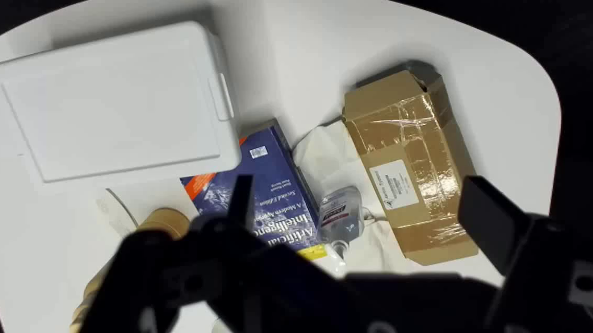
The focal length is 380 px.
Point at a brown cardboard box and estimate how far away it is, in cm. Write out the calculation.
Location: (397, 113)
Opposite edges: (373, 185), (467, 152)
Size in pixels = sqrt((467 - 373)^2 + (185 - 152)^2) = 100 px
Actual size: about 14.9 cm
Distance = focal length * actual size / size in pixels = 380 * 14.9 / 100 = 56.6 cm
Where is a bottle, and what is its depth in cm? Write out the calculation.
Location: (341, 219)
Opposite edges: (319, 224), (363, 220)
Size in pixels = sqrt((363 - 319)^2 + (224 - 220)^2) = 44 px
Actual size: about 7.0 cm
Distance = focal length * actual size / size in pixels = 380 * 7.0 / 44 = 60.5 cm
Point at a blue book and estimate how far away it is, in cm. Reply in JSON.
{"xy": [283, 225], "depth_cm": 63.9}
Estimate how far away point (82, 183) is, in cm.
55.5
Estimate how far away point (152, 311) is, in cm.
8.6
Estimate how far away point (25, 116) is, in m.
0.536
